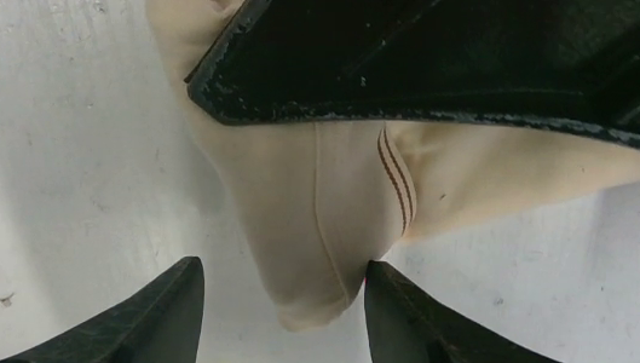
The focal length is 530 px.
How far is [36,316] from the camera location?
0.17 m

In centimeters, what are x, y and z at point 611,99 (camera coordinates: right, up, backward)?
(5.0, 1.4, -9.2)

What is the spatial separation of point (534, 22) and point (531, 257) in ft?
0.39

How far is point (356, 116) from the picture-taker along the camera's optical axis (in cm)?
11.0

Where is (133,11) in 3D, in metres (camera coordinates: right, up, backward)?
(-0.048, 0.044, -0.134)

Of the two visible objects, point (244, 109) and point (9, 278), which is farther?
point (9, 278)

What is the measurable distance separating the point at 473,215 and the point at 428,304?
70 millimetres

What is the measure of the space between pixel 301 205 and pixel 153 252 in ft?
0.19

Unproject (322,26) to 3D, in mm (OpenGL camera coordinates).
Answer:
(0, 29, -99)

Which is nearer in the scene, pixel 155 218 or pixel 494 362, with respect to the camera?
pixel 494 362

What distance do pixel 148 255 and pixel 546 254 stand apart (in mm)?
137

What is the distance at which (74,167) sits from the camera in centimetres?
14.9

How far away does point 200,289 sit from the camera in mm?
138

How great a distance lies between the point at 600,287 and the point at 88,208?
18.3cm

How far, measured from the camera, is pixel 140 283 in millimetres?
169

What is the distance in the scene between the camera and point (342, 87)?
10.6 centimetres

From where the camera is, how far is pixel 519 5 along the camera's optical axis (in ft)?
0.29

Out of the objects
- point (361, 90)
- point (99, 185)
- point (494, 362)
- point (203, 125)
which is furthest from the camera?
point (99, 185)

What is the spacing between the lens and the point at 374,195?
0.15 m

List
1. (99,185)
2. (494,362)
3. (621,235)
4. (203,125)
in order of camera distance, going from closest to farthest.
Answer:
(494,362) < (203,125) < (99,185) < (621,235)

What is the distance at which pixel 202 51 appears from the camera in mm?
126

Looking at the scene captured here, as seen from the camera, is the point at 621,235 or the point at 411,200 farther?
the point at 621,235

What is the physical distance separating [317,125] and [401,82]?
3.5cm
